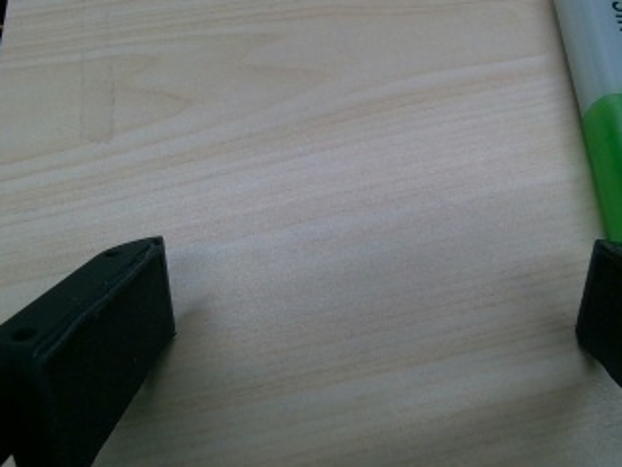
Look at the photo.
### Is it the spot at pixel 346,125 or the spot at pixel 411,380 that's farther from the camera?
The spot at pixel 346,125

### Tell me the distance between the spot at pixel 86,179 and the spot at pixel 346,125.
7.5 cm

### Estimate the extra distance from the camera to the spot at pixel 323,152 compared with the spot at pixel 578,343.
2.7 cm

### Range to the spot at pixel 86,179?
12.1 cm

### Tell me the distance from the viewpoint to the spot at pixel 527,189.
11.0 cm

